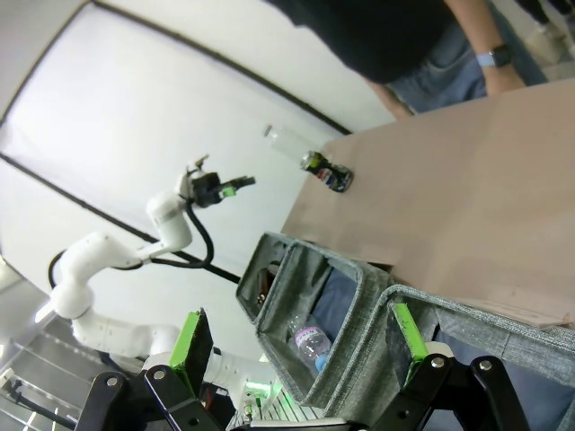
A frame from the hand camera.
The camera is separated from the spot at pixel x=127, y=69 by 1.5 m.
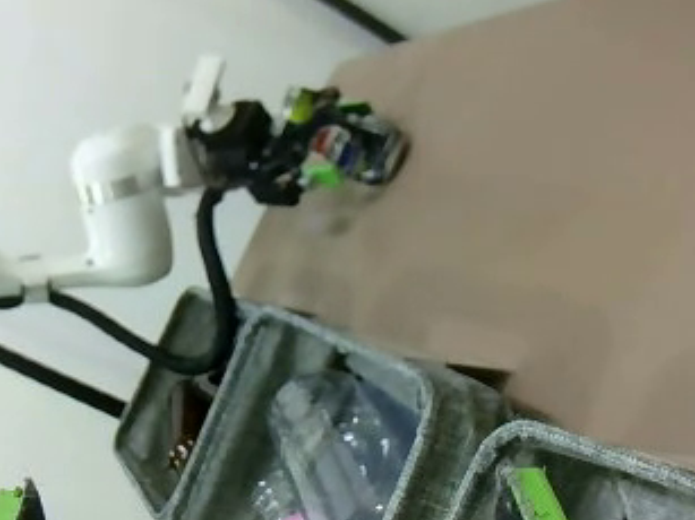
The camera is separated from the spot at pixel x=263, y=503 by 0.7 m.
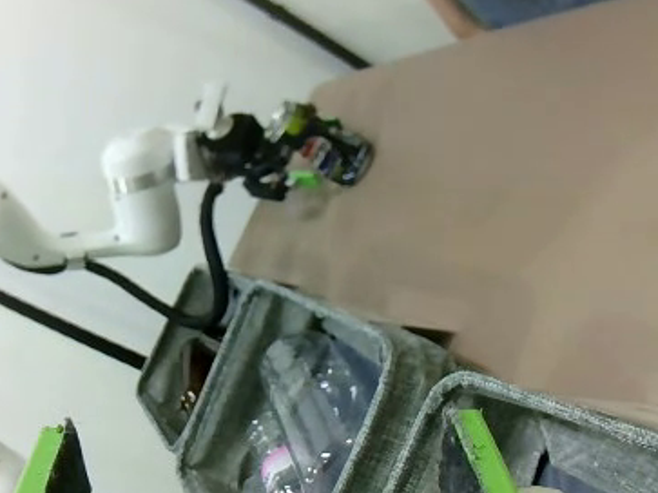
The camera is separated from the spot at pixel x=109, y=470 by 1.6 m.
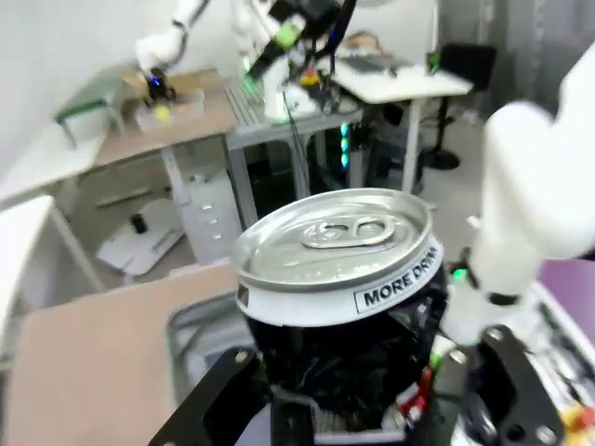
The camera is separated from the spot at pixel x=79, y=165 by 1.1 m.
